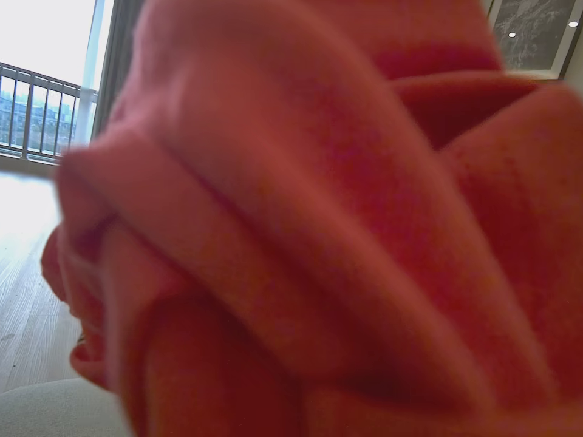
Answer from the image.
Give me the depth of point column 568, row 33. -> Around 1.25 meters.
Please tell me the depth of point column 15, row 165 as seen from the camera. -> About 2.57 meters from the camera.
how far is point column 566, row 21 from point column 15, row 165 in real life -> Straight line: 3.92 meters.
Which one is deeper in the image, point column 42, row 223 or point column 566, row 21? -> It would be point column 42, row 223.
Estimate the distance that separates point column 13, row 305 and point column 66, row 25. -> Around 2.90 meters.
What's the depth of point column 13, row 305 in this frame? -> I'd estimate 0.96 meters.
